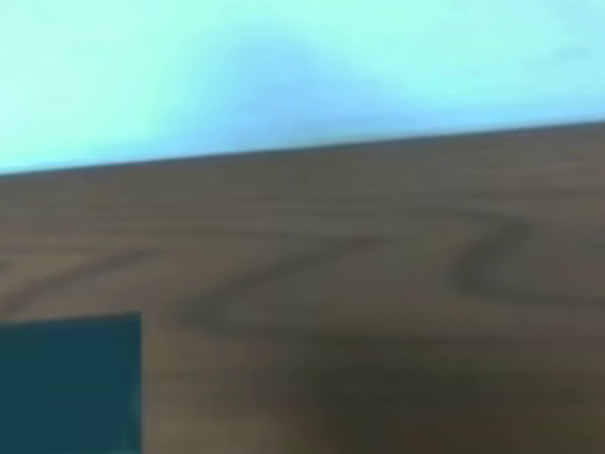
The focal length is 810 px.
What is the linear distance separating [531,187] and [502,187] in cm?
1.5

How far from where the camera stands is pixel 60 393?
0.379 metres

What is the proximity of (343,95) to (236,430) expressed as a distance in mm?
213

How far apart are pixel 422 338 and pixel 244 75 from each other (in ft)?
0.584

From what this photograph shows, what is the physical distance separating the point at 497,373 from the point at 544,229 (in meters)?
0.088

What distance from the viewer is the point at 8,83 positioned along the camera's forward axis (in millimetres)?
449

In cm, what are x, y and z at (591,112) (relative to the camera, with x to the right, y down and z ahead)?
(16.1, -6.4, 52.2)

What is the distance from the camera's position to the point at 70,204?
452 mm

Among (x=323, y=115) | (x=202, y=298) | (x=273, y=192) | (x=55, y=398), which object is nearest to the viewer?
(x=55, y=398)

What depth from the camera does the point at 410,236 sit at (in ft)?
1.446

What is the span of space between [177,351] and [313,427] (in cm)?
7.7

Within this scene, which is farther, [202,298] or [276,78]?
[276,78]

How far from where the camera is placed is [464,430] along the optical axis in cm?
37.7

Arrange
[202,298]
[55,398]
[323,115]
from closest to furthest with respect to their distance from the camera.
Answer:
[55,398]
[202,298]
[323,115]

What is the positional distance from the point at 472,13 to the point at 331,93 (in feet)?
0.271

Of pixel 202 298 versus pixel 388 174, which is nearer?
pixel 202 298

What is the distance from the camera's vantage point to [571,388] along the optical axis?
1.283ft

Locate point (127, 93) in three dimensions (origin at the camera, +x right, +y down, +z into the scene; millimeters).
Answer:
(-102, -78, 467)

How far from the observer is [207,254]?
1.418 feet

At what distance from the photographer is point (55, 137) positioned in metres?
0.483

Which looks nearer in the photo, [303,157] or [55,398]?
[55,398]

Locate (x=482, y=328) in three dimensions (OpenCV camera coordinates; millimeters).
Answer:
(82, 49, 409)

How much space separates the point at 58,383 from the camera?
38.2 centimetres
